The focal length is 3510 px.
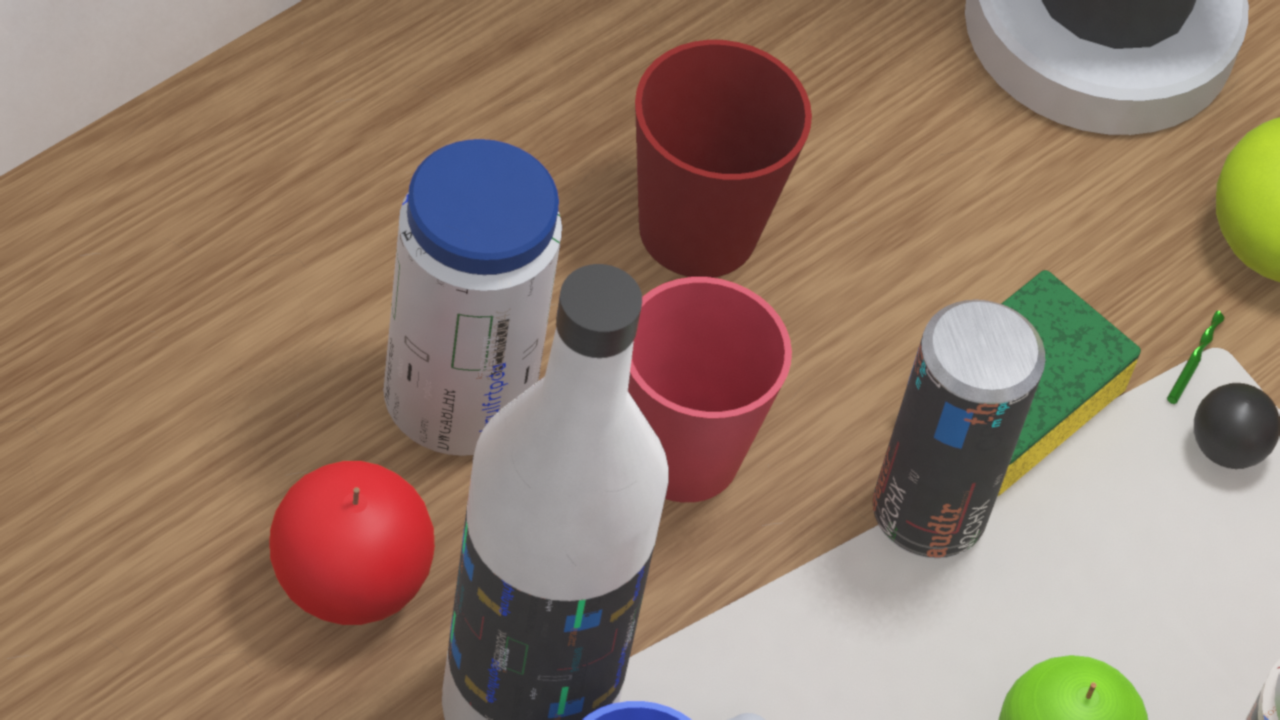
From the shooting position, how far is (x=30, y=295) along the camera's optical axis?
1.605 meters

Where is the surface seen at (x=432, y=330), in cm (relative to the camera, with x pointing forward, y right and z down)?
(150.2, -8.9, -1.3)

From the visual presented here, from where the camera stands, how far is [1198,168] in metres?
1.724

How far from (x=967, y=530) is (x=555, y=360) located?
1.085 ft

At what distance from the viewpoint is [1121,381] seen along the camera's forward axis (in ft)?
5.329

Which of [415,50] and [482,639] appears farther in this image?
[415,50]

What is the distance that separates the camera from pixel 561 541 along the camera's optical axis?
1337mm

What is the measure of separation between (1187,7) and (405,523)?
0.491 meters

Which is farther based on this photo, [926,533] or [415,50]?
[415,50]

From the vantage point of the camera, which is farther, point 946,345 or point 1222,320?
point 1222,320

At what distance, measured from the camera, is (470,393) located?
153.4cm

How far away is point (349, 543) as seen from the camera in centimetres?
147.7

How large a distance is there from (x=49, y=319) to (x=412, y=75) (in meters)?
0.224

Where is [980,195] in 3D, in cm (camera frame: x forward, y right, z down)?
(169.9, 16.5, -8.0)

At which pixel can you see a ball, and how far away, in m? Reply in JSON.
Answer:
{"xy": [1237, 425], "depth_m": 1.594}

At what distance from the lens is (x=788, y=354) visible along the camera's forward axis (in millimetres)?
1527

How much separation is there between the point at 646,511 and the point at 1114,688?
25.3 cm

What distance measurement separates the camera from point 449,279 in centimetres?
147.0
